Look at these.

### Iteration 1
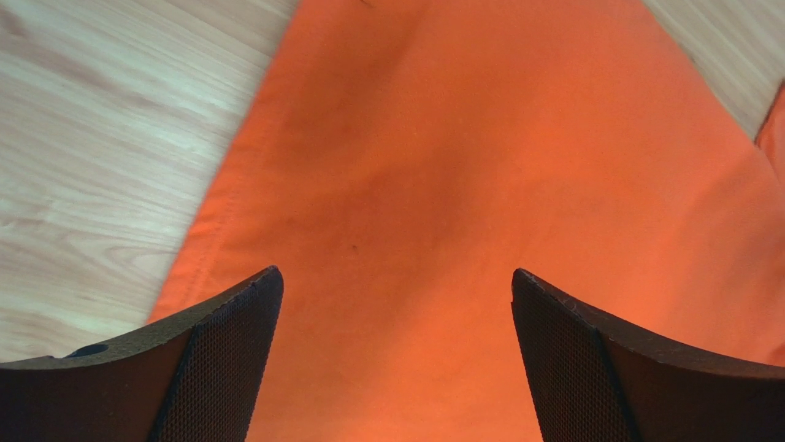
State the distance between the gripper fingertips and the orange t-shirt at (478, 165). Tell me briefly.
Looks like 5.6 inches.

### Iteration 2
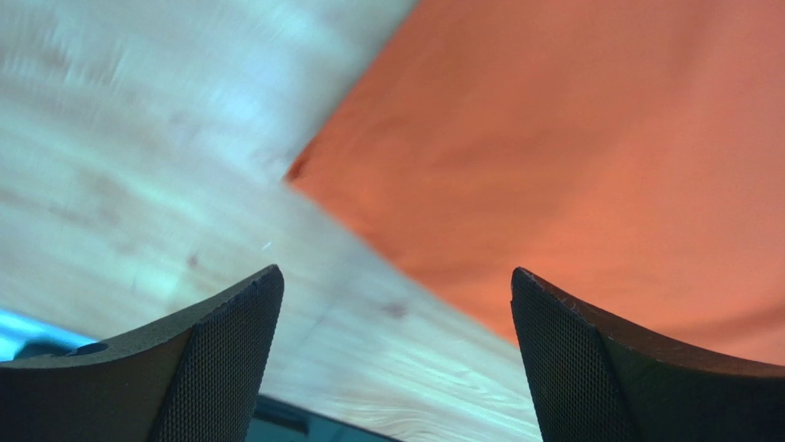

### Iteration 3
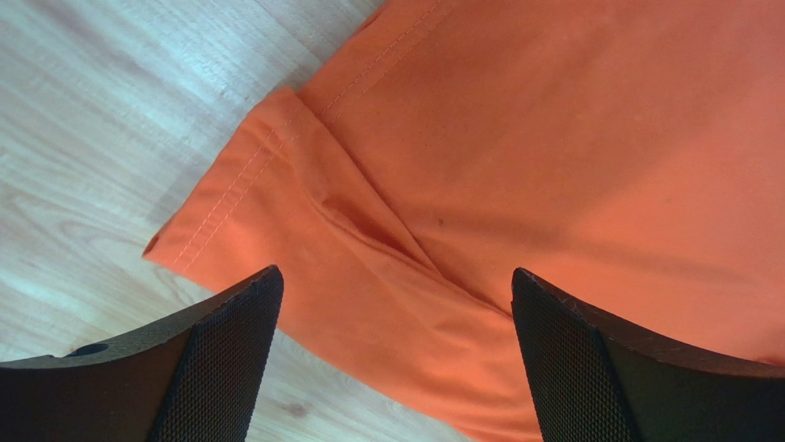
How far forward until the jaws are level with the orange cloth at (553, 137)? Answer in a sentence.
I'd say 2.7 inches.

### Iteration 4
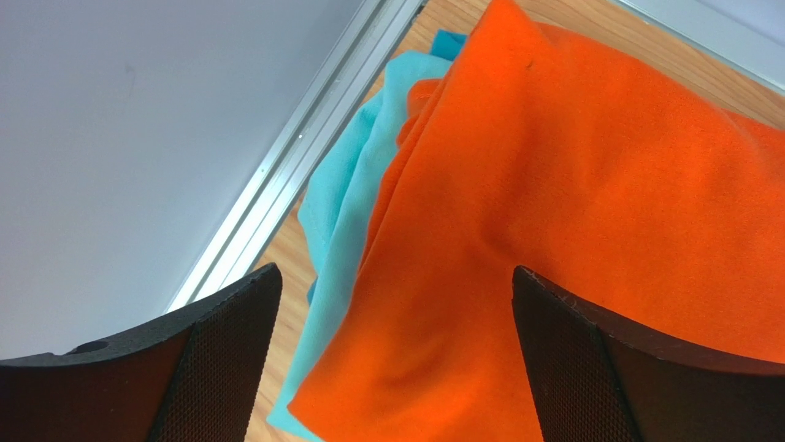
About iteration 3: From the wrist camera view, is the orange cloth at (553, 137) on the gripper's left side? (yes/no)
no
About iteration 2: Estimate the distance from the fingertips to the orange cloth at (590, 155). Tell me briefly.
Roughly 5.9 inches.
